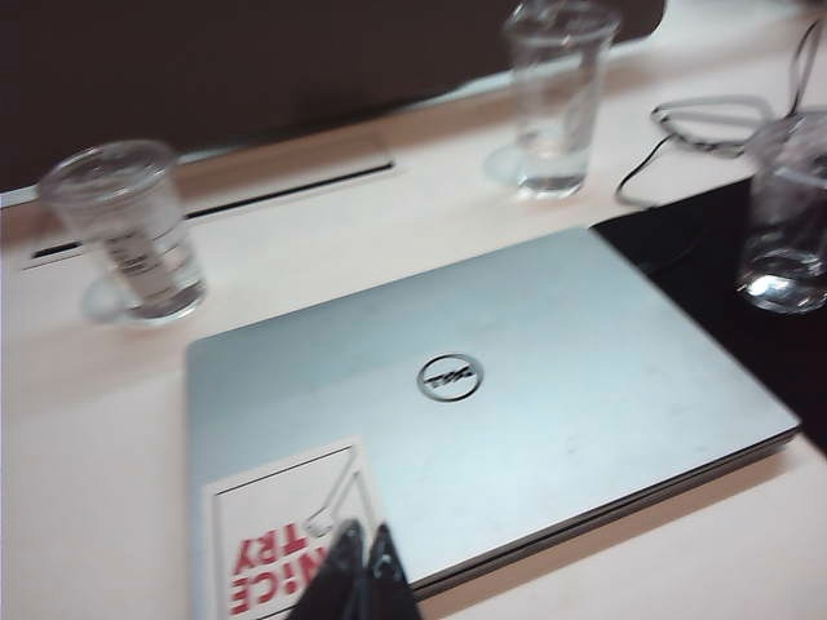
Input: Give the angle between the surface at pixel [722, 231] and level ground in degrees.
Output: 1
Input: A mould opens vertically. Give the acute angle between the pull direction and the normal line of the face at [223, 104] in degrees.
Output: 85
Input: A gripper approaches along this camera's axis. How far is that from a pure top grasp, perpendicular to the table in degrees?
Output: 50
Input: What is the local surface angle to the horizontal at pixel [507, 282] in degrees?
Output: 1
